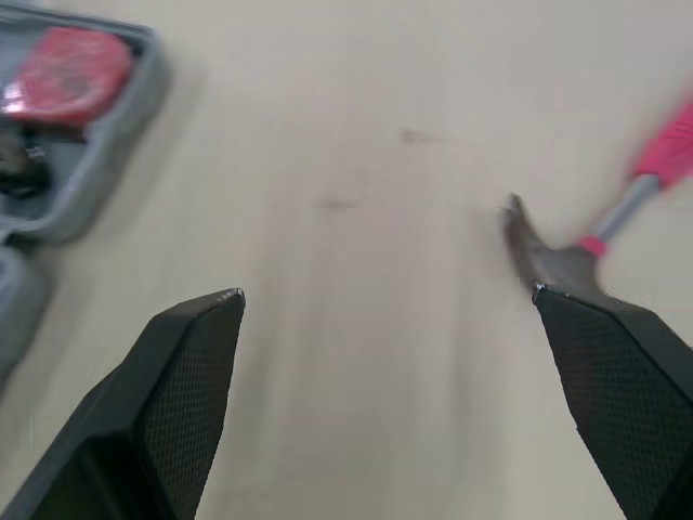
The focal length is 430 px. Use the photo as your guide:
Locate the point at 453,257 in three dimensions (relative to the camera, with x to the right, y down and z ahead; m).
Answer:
(0.042, -0.002, 0.177)

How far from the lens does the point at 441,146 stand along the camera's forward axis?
0.657 ft

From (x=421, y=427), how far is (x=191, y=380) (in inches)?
4.09

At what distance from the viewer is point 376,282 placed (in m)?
0.176

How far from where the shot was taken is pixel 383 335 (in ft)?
0.548

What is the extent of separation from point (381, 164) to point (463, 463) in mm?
128

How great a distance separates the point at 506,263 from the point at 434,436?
0.239 ft

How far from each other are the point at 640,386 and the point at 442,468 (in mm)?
95

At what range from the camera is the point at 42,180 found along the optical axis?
193mm

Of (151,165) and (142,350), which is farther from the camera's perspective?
(151,165)

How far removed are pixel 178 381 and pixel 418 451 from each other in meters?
0.107

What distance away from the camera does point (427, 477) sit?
0.143 metres

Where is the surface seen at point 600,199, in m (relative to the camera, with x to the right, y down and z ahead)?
(0.106, -0.026, 0.182)

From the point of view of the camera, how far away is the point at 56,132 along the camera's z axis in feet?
0.656

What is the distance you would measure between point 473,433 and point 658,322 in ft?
0.305

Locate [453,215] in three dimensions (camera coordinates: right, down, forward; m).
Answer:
(0.044, -0.020, 0.185)

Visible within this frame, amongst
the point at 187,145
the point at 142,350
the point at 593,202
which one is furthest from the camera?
the point at 187,145

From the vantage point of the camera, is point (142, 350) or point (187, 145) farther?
point (187, 145)

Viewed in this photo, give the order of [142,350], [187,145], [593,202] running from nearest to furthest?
[142,350] < [593,202] < [187,145]

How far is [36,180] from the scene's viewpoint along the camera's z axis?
0.192m

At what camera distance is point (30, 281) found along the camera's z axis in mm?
171

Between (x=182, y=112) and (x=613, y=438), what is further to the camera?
(x=182, y=112)

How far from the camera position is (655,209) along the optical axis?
0.588 ft
